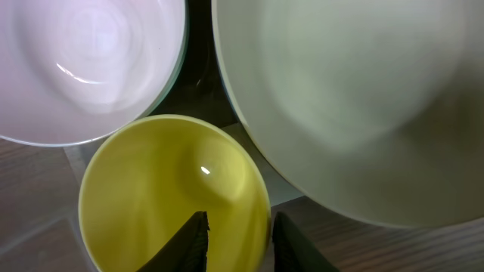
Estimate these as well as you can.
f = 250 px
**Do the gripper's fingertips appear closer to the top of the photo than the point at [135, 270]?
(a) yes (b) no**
a

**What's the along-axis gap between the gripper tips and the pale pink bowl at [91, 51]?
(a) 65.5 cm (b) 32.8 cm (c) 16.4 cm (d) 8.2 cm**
d

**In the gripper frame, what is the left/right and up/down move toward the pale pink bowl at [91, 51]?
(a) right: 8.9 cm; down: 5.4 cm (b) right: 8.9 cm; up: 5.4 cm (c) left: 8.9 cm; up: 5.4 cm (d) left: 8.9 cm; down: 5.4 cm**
c

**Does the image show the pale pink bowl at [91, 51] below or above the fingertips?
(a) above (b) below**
a

